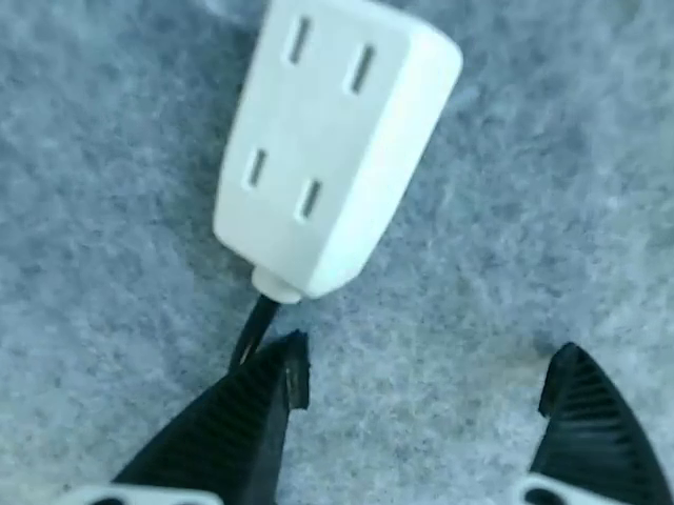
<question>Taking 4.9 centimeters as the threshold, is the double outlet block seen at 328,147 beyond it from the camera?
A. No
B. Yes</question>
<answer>B</answer>
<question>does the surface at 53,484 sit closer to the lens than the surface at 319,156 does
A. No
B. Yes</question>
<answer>A</answer>
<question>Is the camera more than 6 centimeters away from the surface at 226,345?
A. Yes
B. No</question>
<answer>A</answer>
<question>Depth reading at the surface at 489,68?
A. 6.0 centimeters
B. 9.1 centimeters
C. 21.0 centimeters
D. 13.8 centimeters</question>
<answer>B</answer>
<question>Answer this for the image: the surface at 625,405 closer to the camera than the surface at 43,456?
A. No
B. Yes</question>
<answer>B</answer>
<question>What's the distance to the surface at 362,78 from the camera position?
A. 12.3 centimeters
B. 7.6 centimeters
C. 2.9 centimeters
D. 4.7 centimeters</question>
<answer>B</answer>
